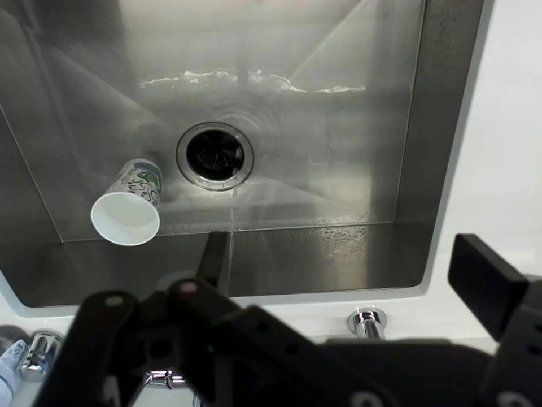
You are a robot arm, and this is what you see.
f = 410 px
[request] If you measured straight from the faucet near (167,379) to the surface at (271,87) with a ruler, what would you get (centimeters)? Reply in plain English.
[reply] roughly 39.4 cm
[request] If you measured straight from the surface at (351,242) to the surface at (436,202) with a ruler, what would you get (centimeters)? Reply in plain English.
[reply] roughly 18.7 cm
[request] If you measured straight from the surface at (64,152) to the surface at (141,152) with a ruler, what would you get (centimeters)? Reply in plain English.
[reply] roughly 11.0 cm
